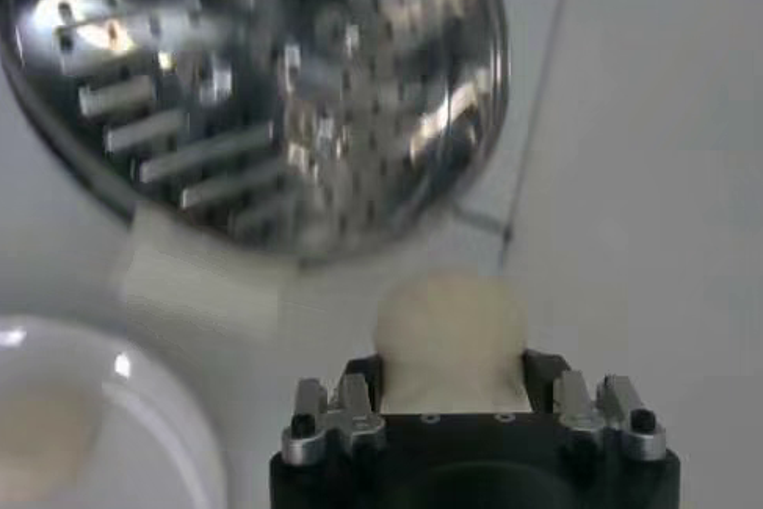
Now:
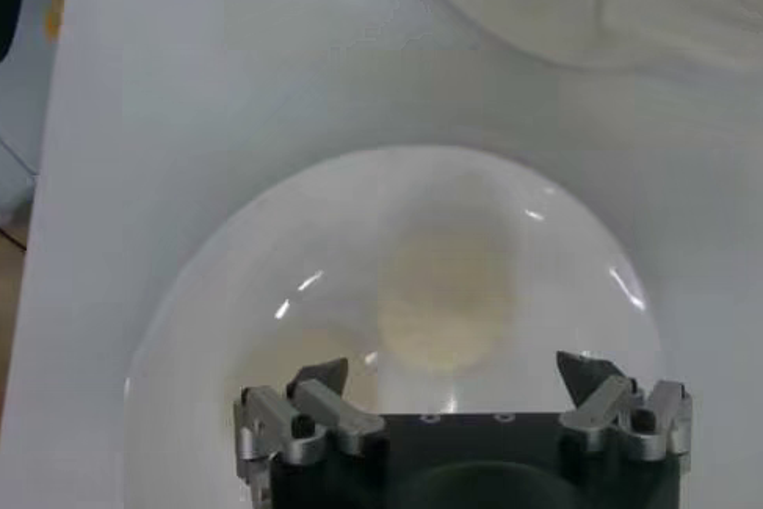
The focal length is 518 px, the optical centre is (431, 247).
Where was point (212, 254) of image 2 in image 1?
out of view
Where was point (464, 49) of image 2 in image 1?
[111, 231]
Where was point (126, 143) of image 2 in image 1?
out of view
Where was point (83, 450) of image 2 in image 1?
out of view
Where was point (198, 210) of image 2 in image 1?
out of view
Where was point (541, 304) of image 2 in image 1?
[130, 435]
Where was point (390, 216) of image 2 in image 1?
out of view
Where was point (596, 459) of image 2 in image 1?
on the gripper
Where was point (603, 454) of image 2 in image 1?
on the gripper
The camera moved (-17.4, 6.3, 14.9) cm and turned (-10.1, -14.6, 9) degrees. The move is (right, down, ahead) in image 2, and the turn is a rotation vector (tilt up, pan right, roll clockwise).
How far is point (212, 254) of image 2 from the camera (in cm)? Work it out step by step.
Same point in image 1: out of view, so can't triangulate
Depth by eye ≈ 25.9 cm
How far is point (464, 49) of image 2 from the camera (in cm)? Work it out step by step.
Same point in image 1: (111, 231)
Lens distortion: small
Without the rotation = (111, 231) rotated by (10.1, 14.6, -9) degrees = (263, 181)
Shift in x = 263 − 464 = -201 px
Pixels from centre = 263 − 431 = -168 px
Depth = (focal length × move right − pixels from centre × move ahead) ÷ shift = (518 × (-17.4) − (-168) × 14.9) ÷ (-201) = (-9013.2 − (-2503.2)) ÷ (-201) = -6510 ÷ (-201) = 32.4 cm
